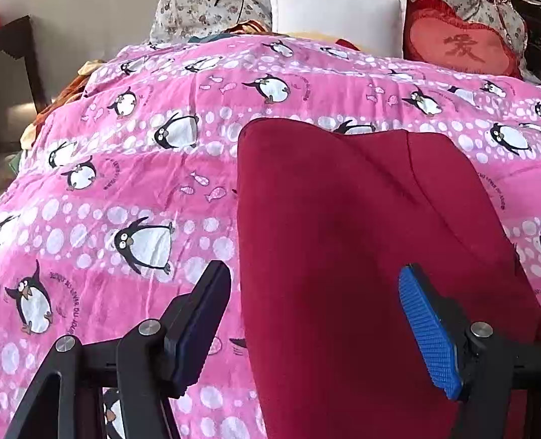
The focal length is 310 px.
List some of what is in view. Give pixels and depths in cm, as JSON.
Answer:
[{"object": "pillows", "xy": [338, 16], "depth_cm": 69.1}, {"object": "bed", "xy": [116, 177], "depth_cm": 27.2}]

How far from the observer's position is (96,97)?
371 mm

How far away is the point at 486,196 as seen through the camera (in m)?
0.167

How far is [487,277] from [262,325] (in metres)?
0.124

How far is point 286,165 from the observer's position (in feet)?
0.691

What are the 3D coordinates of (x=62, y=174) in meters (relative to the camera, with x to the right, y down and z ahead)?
(-0.222, -0.042, 0.271)

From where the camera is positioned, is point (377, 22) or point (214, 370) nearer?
point (214, 370)

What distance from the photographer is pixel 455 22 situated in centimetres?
70.1

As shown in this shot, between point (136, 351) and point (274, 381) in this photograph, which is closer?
point (136, 351)

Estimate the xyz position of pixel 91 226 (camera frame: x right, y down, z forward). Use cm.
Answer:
(-15.5, 0.9, 23.5)

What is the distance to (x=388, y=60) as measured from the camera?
19.49 inches

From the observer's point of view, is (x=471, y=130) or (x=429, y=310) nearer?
(x=429, y=310)

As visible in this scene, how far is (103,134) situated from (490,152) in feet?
1.511

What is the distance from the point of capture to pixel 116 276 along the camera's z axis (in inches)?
8.42

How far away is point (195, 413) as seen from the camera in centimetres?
15.7

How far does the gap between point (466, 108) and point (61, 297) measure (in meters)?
0.471

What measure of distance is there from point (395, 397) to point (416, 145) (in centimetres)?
18.2

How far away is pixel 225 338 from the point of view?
0.630 ft
